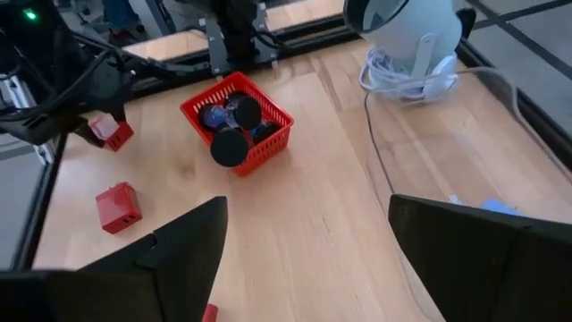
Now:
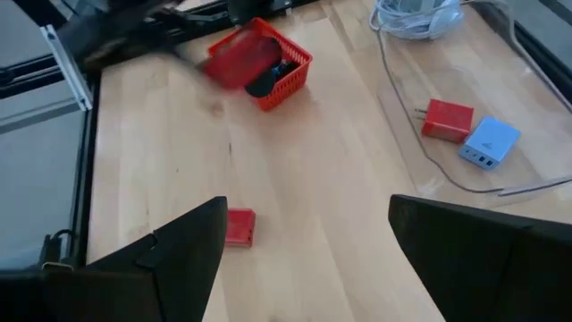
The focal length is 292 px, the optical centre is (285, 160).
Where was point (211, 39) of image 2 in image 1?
[189, 92]
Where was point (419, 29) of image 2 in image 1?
[413, 92]
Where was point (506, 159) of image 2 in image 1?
hidden
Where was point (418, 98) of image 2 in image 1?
[412, 170]
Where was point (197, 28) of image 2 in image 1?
[177, 78]
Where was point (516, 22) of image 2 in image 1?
[518, 90]
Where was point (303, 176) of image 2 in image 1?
[277, 259]
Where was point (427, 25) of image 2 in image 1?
[421, 88]
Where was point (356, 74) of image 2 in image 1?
[343, 137]
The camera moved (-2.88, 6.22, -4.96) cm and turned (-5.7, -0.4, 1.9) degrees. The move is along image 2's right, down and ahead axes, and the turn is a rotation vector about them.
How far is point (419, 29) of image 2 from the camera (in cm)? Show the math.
Same point in image 1: (413, 92)
Lens distortion: small
Corrected for the turn = (413, 92) rotated by (5.7, 0.4, -1.9) degrees = (416, 56)
Disparity in y = 56 - 29 = 27 px
Pixels from centre = 56 - 160 = -104 px
Depth = (focal length × move down - pixels from centre × move ahead) / disparity = (292 × 6.22 - (-104) × (-4.96)) / 27 = (1816.24 - 515.84) / 27 = 1300.4 / 27 = 48.2 cm
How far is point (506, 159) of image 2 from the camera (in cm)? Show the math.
Same point in image 1: hidden, so can't triangulate
Depth ≈ 37.9 cm
